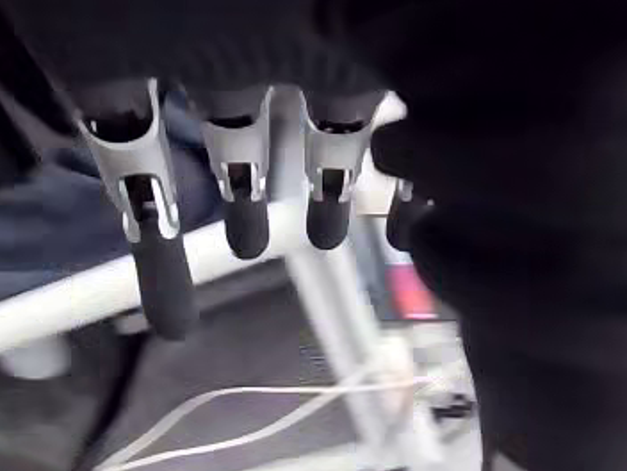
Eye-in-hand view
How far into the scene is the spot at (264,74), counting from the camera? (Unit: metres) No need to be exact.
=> Looks like 0.09 m.
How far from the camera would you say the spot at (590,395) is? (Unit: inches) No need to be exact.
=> Looks like 3 in.
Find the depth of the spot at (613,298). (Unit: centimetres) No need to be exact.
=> The camera is 6 cm from the spot at (613,298).
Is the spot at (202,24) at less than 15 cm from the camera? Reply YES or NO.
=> YES
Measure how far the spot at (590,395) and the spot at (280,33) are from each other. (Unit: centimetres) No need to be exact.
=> Roughly 7 cm.
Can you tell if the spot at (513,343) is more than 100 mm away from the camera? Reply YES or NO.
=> NO
